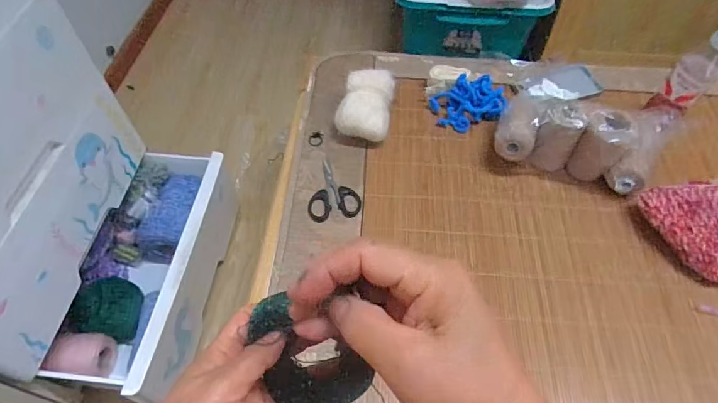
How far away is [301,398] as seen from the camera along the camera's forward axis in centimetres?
33.0

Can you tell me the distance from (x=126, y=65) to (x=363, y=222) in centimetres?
149.9

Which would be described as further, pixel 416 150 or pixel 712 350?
pixel 416 150

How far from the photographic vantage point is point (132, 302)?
3.225 feet

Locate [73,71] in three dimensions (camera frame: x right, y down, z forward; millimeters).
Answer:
(-545, -248, 834)

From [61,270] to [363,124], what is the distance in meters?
0.642

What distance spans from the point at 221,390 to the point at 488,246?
0.437 meters

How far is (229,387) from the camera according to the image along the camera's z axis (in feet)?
0.887

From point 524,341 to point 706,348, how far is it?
21.9 centimetres

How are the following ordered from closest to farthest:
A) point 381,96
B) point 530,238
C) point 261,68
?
point 530,238, point 381,96, point 261,68

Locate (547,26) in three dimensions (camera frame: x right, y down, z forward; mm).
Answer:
(586, -545, 1359)

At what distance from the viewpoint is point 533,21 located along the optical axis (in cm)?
133.6

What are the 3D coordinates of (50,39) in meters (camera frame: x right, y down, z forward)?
(-0.552, -0.290, 0.781)

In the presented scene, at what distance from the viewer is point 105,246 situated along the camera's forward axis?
1020 mm

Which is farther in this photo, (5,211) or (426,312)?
(5,211)

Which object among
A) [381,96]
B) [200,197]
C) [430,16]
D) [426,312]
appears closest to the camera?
[426,312]

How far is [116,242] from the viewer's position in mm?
1073

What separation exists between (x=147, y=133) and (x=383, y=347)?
1558mm

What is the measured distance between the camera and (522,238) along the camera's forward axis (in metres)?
0.619

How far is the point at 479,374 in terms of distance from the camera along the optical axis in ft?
0.610

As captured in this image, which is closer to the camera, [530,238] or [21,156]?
[530,238]

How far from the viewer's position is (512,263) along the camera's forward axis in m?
0.598

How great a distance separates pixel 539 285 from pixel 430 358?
1.465 feet
